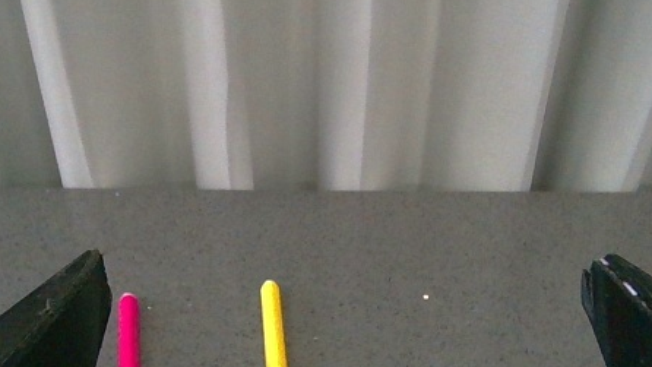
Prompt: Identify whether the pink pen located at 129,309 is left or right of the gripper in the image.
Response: left

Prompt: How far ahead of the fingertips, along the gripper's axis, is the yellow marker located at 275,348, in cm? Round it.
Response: approx. 23 cm

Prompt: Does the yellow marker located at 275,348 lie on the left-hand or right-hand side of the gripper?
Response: left

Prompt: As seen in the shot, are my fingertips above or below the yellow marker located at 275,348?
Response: above

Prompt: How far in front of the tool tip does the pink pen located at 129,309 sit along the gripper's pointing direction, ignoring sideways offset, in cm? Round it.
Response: approx. 27 cm

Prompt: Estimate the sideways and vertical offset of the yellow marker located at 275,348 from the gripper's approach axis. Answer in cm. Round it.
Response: left: 2 cm, then down: 29 cm

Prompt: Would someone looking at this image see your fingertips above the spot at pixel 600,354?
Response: yes

